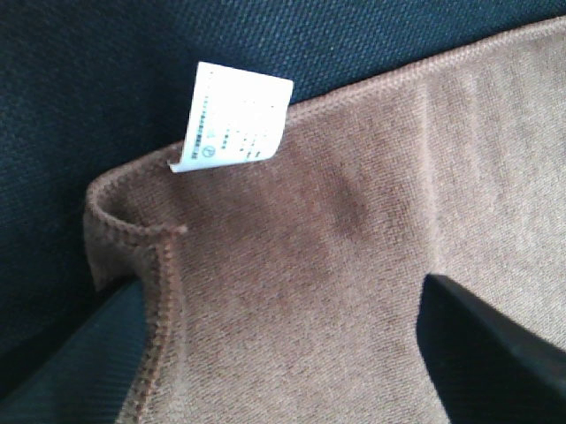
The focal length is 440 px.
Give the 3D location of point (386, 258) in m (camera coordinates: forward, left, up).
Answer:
(0.155, -0.037, -0.023)

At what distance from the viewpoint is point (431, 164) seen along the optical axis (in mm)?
159

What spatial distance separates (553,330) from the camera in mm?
191

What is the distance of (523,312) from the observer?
184 mm

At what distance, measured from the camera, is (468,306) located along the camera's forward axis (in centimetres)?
9.8

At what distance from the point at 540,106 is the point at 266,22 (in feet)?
0.390

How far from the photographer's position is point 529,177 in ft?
0.585

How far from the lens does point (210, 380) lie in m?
0.135

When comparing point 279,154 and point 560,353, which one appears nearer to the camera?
point 560,353

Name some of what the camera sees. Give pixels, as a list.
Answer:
- white tag (234, 119)

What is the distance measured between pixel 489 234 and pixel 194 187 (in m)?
0.118

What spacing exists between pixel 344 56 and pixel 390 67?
1.8 centimetres

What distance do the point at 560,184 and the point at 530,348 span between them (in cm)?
12.9

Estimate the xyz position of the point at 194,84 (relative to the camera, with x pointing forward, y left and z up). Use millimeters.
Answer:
(125, 25, 31)

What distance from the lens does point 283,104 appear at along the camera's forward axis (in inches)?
5.17

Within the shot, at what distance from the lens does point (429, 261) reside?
0.162 metres

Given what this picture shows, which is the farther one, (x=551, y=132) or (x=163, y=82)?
(x=551, y=132)

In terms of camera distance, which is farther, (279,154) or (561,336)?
(561,336)
